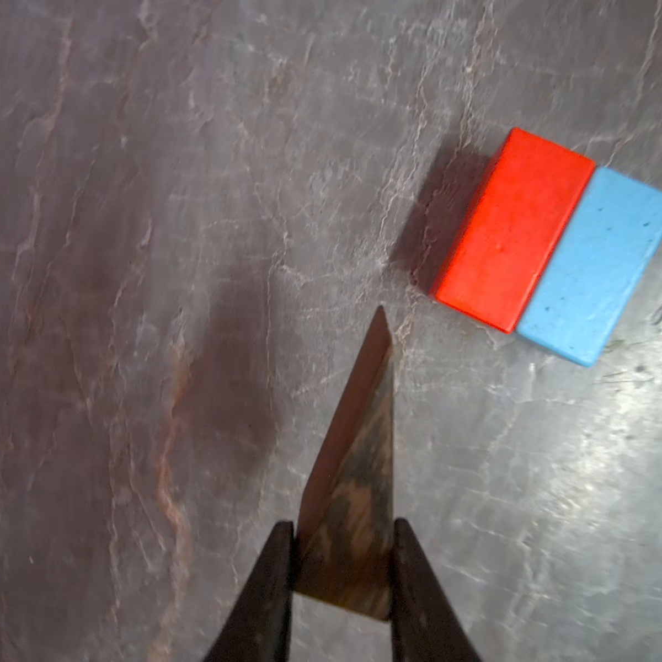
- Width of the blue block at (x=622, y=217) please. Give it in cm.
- 2.8 cm.
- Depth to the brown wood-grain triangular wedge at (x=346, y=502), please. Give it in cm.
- 7.8 cm.
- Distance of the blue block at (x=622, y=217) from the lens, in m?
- 0.121 m.
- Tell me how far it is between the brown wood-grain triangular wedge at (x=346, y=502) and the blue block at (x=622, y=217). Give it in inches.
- 4.8 in.
